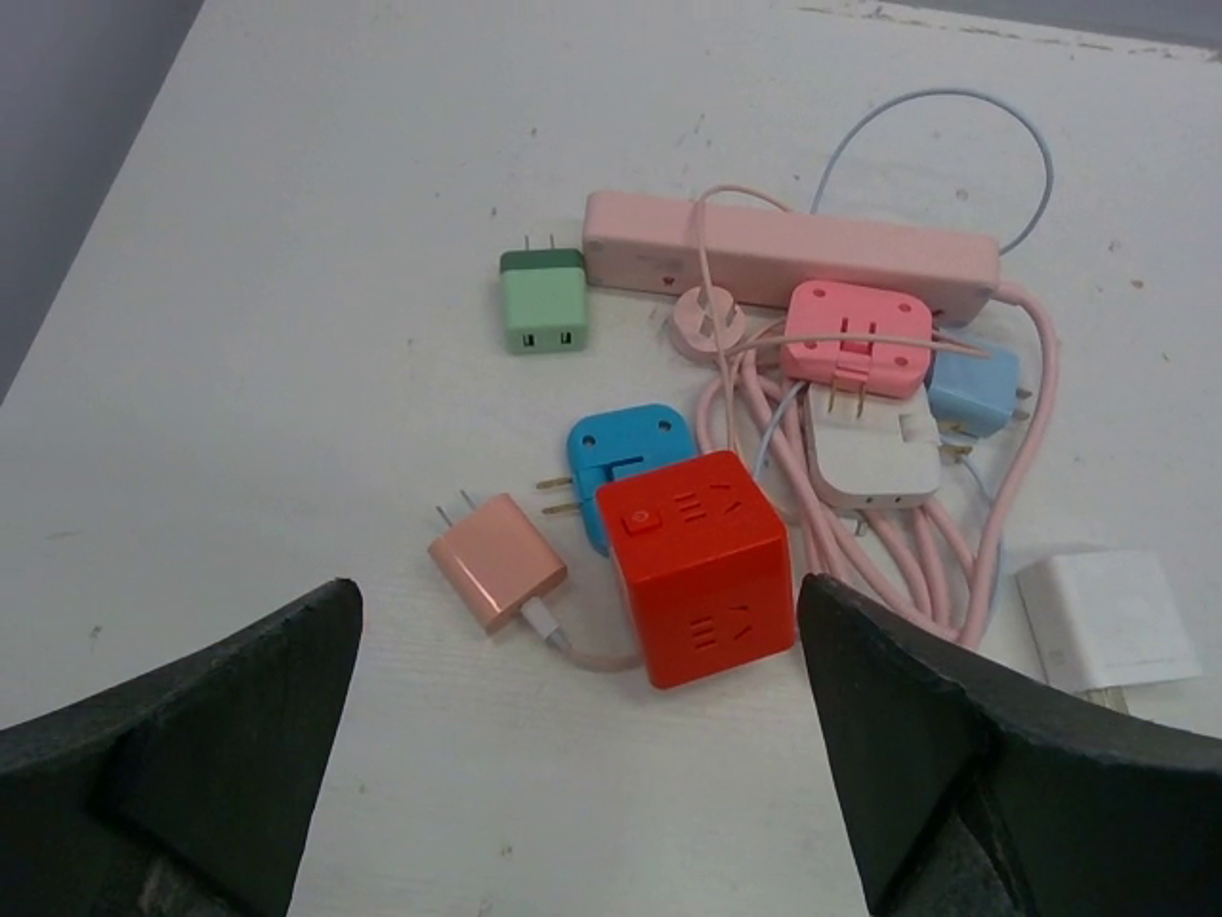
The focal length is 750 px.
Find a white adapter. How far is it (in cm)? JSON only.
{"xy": [1100, 606], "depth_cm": 30.7}
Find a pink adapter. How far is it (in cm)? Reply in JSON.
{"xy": [875, 367], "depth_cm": 32.6}
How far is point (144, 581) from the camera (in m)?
0.315
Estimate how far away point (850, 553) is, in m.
0.324
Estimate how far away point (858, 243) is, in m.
0.351
